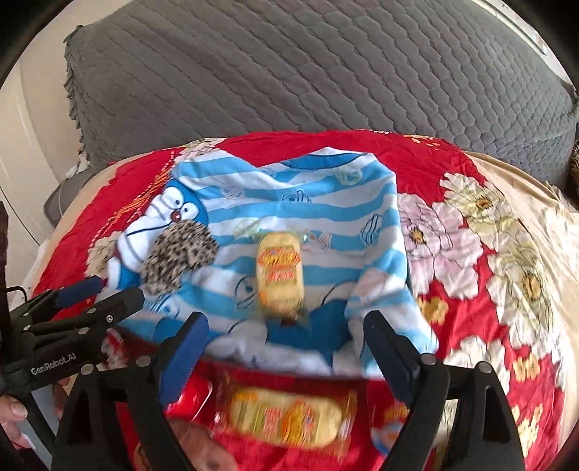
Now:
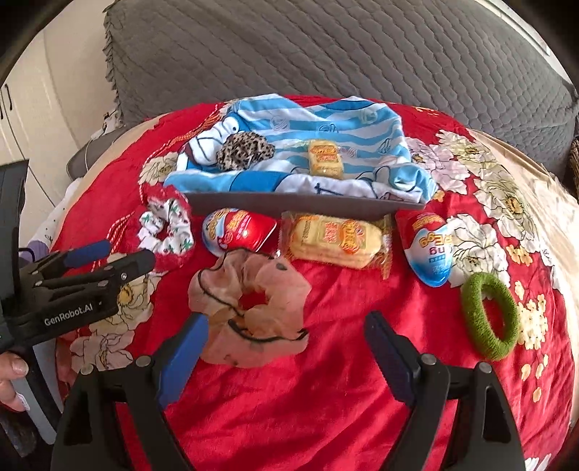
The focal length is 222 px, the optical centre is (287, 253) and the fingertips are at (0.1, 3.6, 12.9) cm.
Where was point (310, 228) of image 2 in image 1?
[246, 413]
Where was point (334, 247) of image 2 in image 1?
[274, 441]
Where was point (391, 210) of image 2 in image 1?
[359, 382]
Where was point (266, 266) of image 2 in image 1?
[196, 460]
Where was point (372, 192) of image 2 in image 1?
[331, 373]
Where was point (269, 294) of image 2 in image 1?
out of view
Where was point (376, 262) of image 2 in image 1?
[330, 447]
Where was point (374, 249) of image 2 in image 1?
[327, 440]
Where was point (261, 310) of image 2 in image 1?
out of view
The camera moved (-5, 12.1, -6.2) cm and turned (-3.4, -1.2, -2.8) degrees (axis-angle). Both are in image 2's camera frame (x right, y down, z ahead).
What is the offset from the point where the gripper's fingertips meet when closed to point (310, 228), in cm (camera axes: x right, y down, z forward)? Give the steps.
Same point in image 1: (246, 413)
Lens distortion: too large to triangulate
Depth by eye ≈ 19.0 cm
Right of the camera = (x − centre x) × depth ÷ focal length = (310 − 287) × 19.0 ÷ 222 = 2.0 cm
Down from the camera = (y − centre y) × depth ÷ focal length = (228 − 253) × 19.0 ÷ 222 = -2.1 cm
From the fingertips = (right, down, depth) − fingertips = (2.0, -2.1, 19.0) − (0.1, 3.6, 12.9) = (1.9, -5.7, 6.1) cm
Would the fingertips close on that exact spot? no
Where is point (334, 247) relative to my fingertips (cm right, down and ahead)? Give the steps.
Same point in image 1: (274, 441)
Lens distortion: too large to triangulate
Depth by eye ≈ 17.9 cm
Right of the camera = (x − centre x) × depth ÷ focal length = (334 − 287) × 17.9 ÷ 222 = 3.8 cm
Down from the camera = (y − centre y) × depth ÷ focal length = (247 − 253) × 17.9 ÷ 222 = -0.5 cm
From the fingertips = (right, down, depth) − fingertips = (3.8, -0.5, 17.9) − (0.1, 3.6, 12.9) = (3.7, -4.1, 5.0) cm
Would the fingertips close on that exact spot? no
